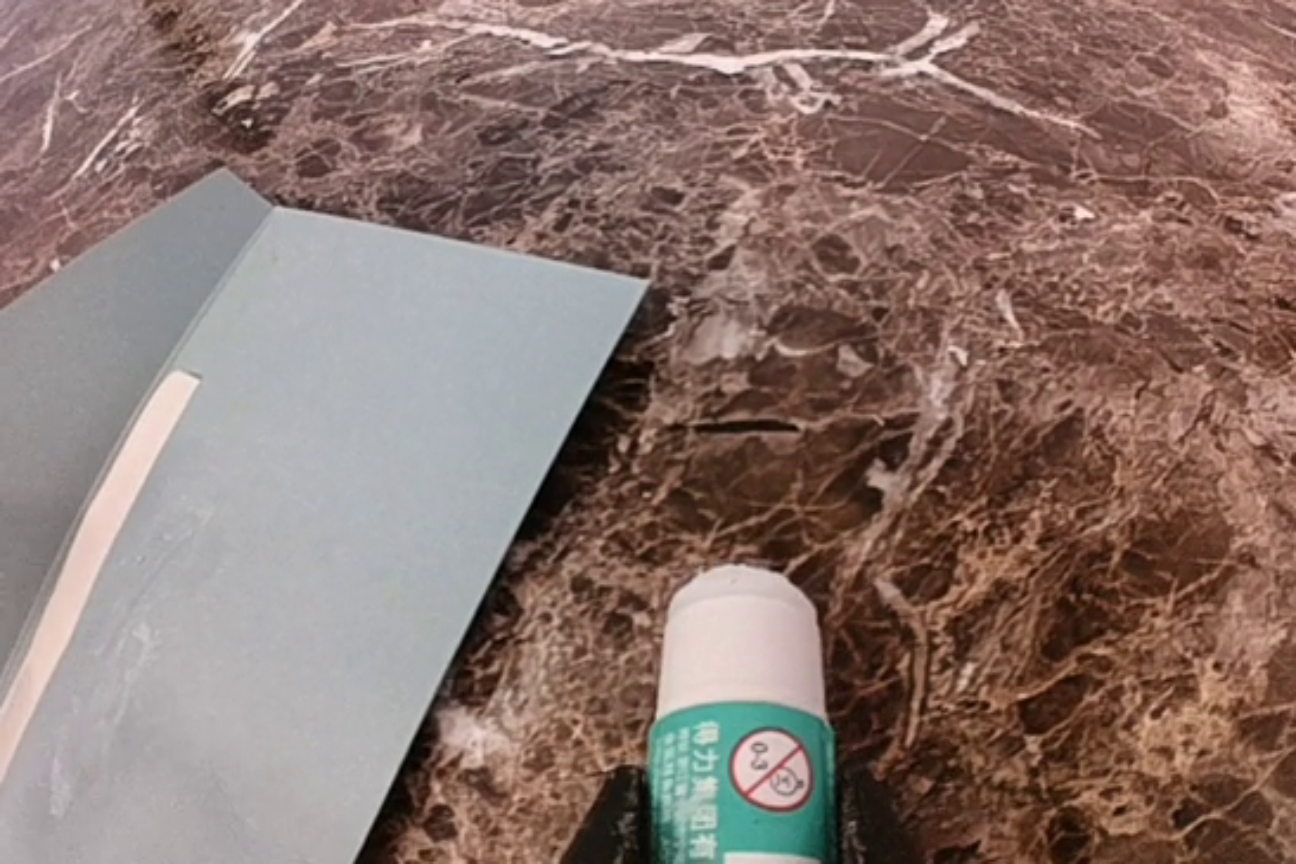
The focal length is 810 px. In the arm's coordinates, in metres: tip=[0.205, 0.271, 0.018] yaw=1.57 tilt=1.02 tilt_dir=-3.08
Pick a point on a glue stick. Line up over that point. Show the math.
Glue stick: at (740, 753)
Spot straight below the gripper: (739, 799)
Offset right in the picture ≈ 0.001 m
Offset up in the picture ≈ 0.004 m
Picture right, in the arm's axes = (cos(yaw), sin(yaw)) = (cos(1.57), sin(1.57)) = (0.001, 1.000)
Picture up, in the arm's axes = (-sin(yaw), cos(yaw)) = (-1.000, 0.001)
Move = offset right × picture right + offset up × picture up = 0.001 × (0.001, 1.000) + 0.004 × (-1.000, 0.001) = (-0.004, 0.001) m
Target = tip + move = (0.205, 0.271) + (-0.004, 0.001) = (0.201, 0.272) m
Distance to move = √((-0.004)² + 0.001²) = 0.004 m
Lined up already (within 0.02 m)? 0.004 < 0.02, so yes
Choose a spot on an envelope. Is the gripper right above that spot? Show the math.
Envelope: at (287, 422)
Spot straight below the gripper: (739, 799)
Offset right in the picture ≈ -0.089 m
Offset up in the picture ≈ 0.063 m
Picture right, in the arm's axes = (cos(yaw), sin(yaw)) = (cos(1.57), sin(1.57)) = (0.001, 1.000)
Picture up, in the arm's axes = (-sin(yaw), cos(yaw)) = (-1.000, 0.001)
Move = offset right × picture right + offset up × picture up = -0.089 × (0.001, 1.000) + 0.063 × (-1.000, 0.001) = (-0.063, -0.089) m
Target = tip + move = (0.205, 0.271) + (-0.063, -0.089) = (0.142, 0.182) m
Distance to move = √((-0.063)² + (-0.089)²) = 0.109 m
Lined up (within 0.02 m)? 0.109 ≥ 0.02, so no
